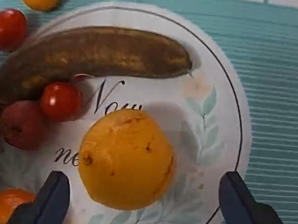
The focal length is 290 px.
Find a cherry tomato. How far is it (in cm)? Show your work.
Position in the image: (60, 100)
Edges: (39, 105), (82, 97)
Apparent size = sqrt((82 - 39)^2 + (105 - 97)^2) = 44 px
Physical size: about 2.9 cm
Depth = focal length * physical size / apparent size = 290 * 2.9 / 44 = 19.1 cm
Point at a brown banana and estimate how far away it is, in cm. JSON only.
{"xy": [95, 58], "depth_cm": 17.9}
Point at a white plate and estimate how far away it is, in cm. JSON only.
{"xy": [218, 105], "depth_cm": 18.9}
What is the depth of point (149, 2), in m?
0.22
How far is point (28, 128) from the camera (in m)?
0.17
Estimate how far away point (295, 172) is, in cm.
16.7
